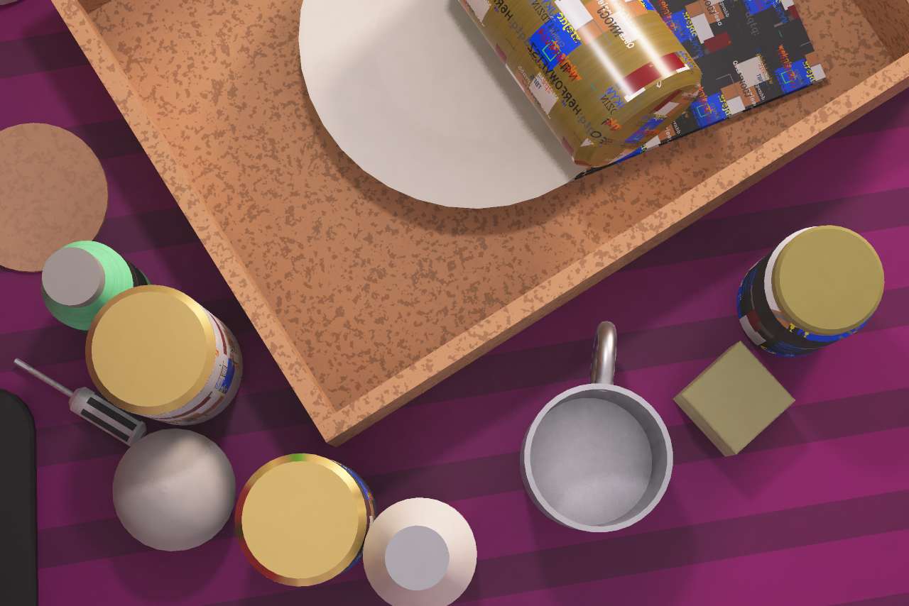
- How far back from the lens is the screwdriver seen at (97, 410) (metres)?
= 1.020
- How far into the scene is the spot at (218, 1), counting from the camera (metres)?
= 1.059
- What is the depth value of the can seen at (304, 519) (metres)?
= 0.907
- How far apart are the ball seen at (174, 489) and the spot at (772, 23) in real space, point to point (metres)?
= 0.427
